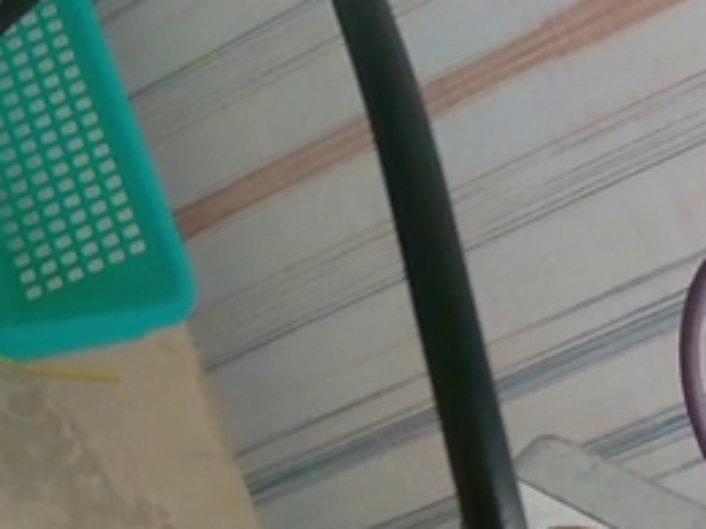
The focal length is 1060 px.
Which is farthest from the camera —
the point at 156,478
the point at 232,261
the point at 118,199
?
the point at 232,261

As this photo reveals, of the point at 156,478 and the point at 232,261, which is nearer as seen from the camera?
the point at 156,478

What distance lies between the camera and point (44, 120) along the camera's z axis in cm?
67.5

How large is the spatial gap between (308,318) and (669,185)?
1.006 ft

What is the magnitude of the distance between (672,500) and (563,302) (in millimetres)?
629

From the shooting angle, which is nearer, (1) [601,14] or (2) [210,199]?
(1) [601,14]

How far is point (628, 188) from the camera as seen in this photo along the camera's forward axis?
0.768 meters

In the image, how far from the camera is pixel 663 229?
0.758 metres

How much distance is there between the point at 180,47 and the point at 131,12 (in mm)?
58

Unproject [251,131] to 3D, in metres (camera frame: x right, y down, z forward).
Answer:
(-0.080, -0.110, 0.888)

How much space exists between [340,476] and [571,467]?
2.301 feet

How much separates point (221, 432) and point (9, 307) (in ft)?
0.688

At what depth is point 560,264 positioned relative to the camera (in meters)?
0.789

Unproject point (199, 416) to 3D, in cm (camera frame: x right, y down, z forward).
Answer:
(-10.7, 10.8, 80.0)

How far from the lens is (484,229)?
81.2 cm

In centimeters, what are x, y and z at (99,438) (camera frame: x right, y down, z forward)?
(-15.4, 10.7, 70.0)

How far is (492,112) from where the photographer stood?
0.807 m

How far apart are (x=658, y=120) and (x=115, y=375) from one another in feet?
1.375

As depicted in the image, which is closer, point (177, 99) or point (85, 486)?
point (85, 486)

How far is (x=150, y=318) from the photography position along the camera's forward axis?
60.8 centimetres

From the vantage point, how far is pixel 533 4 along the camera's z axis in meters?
0.792

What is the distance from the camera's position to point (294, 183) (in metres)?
0.874

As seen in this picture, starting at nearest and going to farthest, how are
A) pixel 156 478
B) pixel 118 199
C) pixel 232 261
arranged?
pixel 118 199 < pixel 156 478 < pixel 232 261
